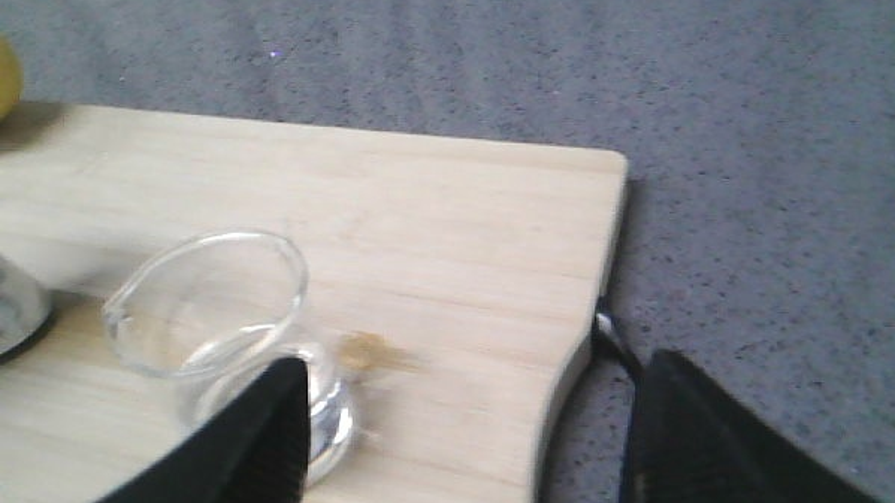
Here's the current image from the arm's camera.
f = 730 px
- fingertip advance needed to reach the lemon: 26.5 centimetres
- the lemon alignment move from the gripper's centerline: left by 22.7 centimetres, up by 0.5 centimetres
